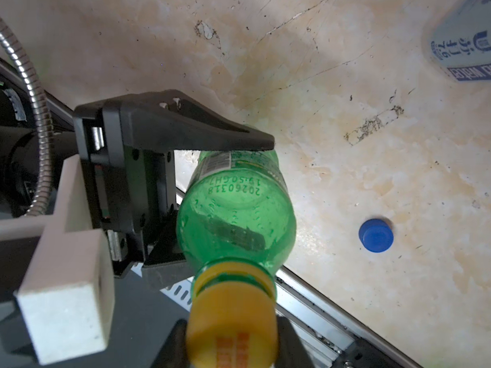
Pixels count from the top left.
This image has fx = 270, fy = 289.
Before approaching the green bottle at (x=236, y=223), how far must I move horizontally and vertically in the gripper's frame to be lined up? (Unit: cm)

0.1 to the right, 2.1 up

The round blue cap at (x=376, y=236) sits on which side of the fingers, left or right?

right

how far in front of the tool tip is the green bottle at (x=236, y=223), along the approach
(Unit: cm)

3.5

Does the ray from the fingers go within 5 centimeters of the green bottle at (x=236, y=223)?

yes

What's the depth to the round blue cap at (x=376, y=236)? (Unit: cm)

29.0

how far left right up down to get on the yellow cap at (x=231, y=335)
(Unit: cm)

0.1 to the left, 1.8 up

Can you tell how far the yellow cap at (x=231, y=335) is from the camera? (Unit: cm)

7.7

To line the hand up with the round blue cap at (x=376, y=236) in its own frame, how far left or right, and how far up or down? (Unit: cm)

15.2 to the right, 8.9 down

